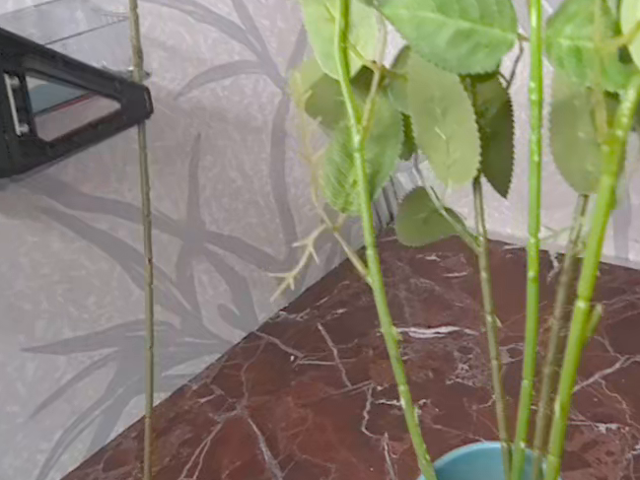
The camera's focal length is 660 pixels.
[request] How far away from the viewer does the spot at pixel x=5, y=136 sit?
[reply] 35.1cm
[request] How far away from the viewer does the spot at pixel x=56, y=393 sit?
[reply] 81.0cm
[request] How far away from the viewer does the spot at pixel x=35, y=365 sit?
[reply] 79.4cm
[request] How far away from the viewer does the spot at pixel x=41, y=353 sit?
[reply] 79.6cm
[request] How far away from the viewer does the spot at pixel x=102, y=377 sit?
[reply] 83.9cm
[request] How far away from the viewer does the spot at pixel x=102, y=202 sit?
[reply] 81.3cm
